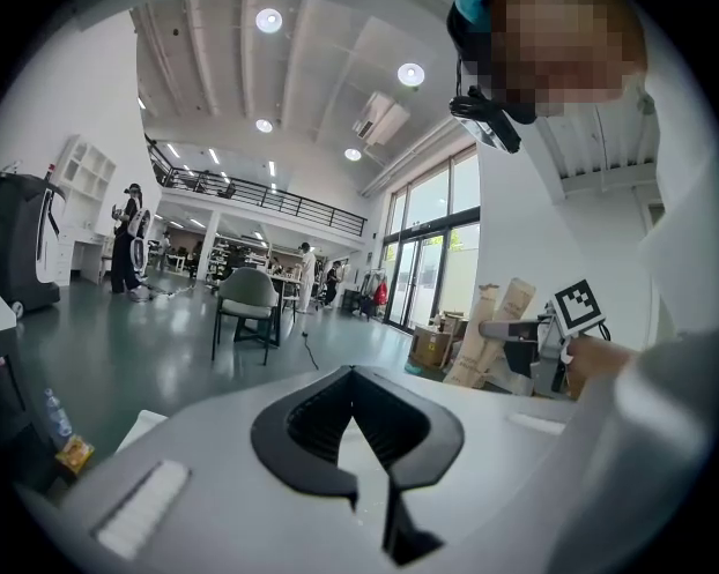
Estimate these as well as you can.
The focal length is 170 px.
So how far away from us is pixel <459, 203> in this picture?
[1] 3.48 m
[2] 5.26 m
1
Quick sanity check: pixel <425, 179> more than 9.5 m out from the camera?
[1] No
[2] Yes
1
Please report the distance between the lens and pixel <489, 154>.
[1] 0.59 m
[2] 1.55 m
[3] 0.95 m
[4] 2.51 m
4
Which one's further back, pixel <444, 169> or pixel <475, 144>?
[1] pixel <444, 169>
[2] pixel <475, 144>
1
I'm trying to tell which is farther from the camera, pixel <468, 308> or pixel <402, 270>.
[1] pixel <402, 270>
[2] pixel <468, 308>
1
